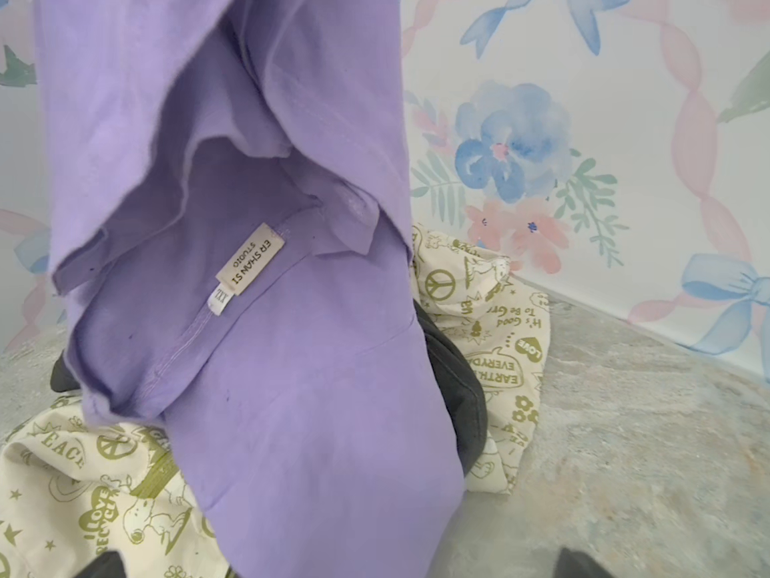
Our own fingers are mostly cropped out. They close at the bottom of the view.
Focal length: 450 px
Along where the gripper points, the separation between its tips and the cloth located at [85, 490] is 22.1 cm.
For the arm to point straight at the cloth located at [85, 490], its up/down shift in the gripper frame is 20.8 cm down.
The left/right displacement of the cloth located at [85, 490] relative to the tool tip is 21.6 cm left.
